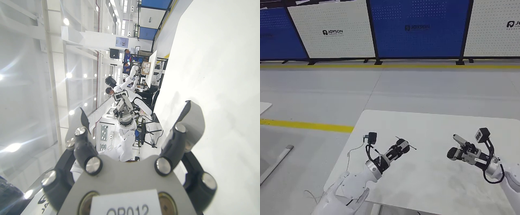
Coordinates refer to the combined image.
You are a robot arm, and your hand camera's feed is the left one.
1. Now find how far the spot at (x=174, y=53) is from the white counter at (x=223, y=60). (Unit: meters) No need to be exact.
It comes to 0.34 m.
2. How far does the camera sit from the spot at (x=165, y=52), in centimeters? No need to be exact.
It's 288 cm away.
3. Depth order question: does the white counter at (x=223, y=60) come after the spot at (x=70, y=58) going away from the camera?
no
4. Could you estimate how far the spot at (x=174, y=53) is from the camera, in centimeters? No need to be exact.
Roughly 49 cm from the viewpoint.
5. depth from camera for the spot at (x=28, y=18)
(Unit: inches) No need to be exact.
Its depth is about 95 in.
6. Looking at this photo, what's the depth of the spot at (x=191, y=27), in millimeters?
Roughly 357 mm from the viewpoint.
